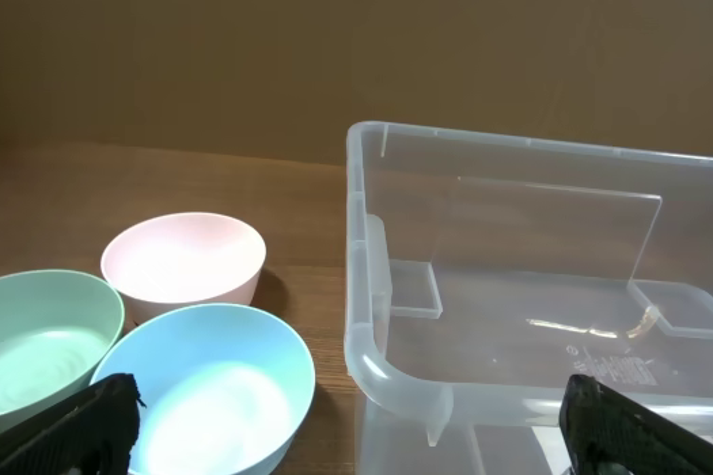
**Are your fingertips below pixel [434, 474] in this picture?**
no

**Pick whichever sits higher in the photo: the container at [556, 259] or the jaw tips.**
the container at [556, 259]

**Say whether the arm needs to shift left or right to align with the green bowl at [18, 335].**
left

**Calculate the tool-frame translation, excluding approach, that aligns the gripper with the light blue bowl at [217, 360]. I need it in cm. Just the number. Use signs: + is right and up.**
(-9.1, -13.2)

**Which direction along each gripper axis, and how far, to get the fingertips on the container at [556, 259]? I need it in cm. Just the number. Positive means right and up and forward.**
(19.7, -13.3, 30.5)

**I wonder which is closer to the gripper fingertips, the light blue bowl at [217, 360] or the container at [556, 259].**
light blue bowl

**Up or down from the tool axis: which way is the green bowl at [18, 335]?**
down

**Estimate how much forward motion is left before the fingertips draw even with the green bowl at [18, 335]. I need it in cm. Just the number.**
16.8

